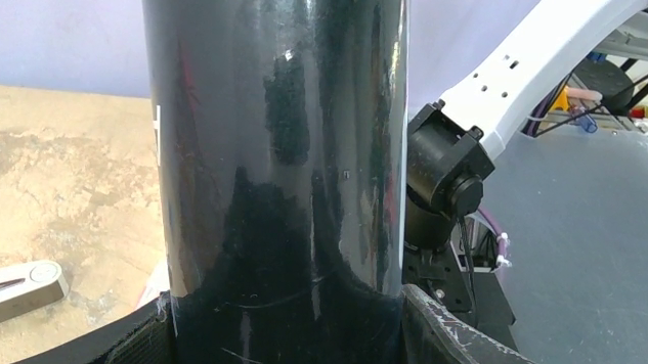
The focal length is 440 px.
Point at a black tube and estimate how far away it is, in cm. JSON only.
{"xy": [277, 43], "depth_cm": 8.0}
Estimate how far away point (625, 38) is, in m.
1.05
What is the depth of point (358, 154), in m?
0.09
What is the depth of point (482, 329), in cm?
41.4
